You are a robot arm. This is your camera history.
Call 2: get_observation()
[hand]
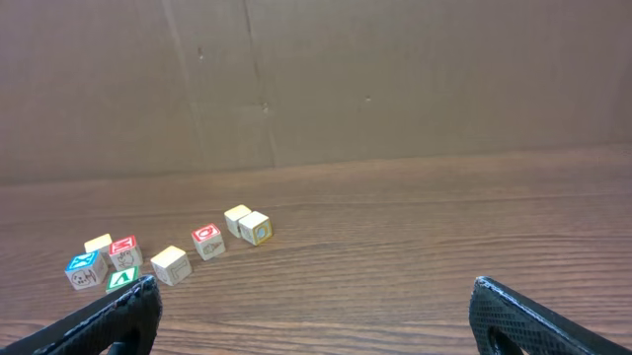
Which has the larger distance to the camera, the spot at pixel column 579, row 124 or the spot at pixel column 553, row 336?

The spot at pixel column 579, row 124.

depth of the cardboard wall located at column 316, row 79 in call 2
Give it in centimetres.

~57.3 centimeters.

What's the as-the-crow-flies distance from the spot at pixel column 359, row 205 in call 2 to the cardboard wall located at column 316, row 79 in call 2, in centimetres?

~24.5 centimeters.

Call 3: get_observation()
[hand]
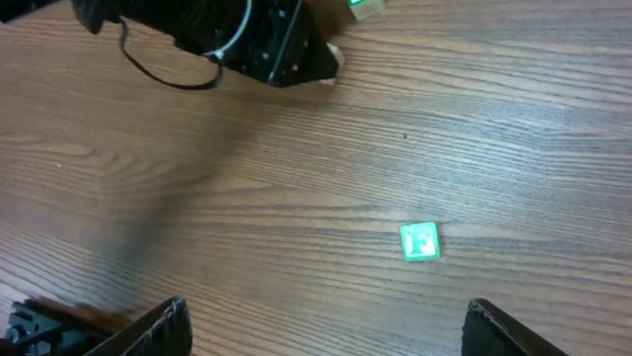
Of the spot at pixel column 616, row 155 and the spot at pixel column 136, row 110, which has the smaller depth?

The spot at pixel column 616, row 155.

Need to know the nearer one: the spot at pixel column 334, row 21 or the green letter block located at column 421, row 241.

The green letter block located at column 421, row 241.

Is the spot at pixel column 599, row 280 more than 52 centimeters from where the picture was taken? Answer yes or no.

No.

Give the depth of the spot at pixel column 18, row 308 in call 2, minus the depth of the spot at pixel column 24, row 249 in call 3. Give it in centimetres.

-17.4 centimeters.

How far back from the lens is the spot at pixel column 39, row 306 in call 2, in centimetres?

~36.8 centimeters.

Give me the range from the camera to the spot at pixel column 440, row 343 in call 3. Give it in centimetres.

~35.7 centimeters.

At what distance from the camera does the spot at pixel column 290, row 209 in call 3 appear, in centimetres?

~41.6 centimeters.

